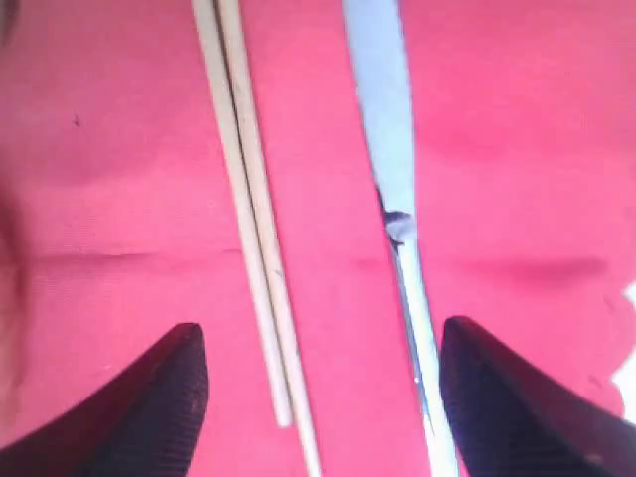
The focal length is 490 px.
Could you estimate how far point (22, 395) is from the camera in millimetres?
177

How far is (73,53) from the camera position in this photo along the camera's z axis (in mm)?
152

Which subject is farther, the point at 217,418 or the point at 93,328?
the point at 93,328

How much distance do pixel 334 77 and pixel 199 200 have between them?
62 mm

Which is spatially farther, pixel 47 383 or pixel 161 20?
pixel 47 383

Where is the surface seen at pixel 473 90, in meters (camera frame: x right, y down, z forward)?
(0.053, -0.044, 0.168)

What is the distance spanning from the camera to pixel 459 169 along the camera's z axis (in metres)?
0.17

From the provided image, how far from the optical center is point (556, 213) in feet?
0.60

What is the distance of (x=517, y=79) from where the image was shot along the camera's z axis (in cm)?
16.8

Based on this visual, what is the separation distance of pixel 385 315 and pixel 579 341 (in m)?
0.08

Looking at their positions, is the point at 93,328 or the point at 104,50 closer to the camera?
the point at 104,50

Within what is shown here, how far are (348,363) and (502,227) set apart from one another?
0.08 meters

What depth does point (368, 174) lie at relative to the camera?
6.76 inches

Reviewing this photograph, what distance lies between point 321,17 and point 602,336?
0.16m

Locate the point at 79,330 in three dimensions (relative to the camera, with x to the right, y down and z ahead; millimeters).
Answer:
(-84, 39, 174)

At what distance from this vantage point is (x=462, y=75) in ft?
0.55

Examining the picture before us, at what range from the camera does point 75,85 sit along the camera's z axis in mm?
154

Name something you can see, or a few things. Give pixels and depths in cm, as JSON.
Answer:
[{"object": "chopsticks", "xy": [243, 188], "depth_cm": 16.6}]
